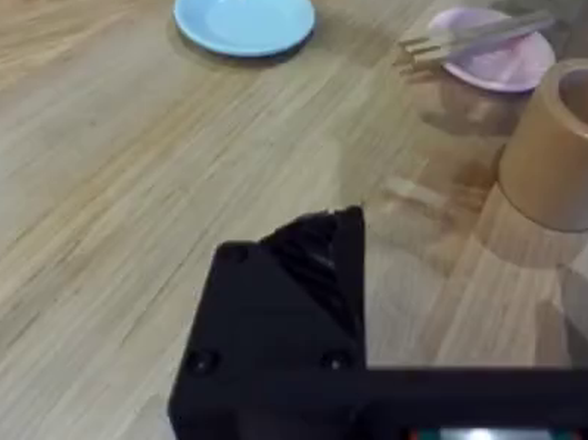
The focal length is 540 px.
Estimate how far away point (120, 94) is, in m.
0.268
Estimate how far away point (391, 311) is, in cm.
21.5
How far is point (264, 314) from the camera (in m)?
0.125
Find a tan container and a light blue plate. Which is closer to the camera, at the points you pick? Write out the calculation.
Tan container: at (554, 190), depth ~ 23.9 cm
Light blue plate: at (243, 13), depth ~ 32.0 cm
Comparison: 23.9 < 32.0
Closer: tan container
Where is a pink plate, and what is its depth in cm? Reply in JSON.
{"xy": [506, 69], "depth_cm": 32.1}
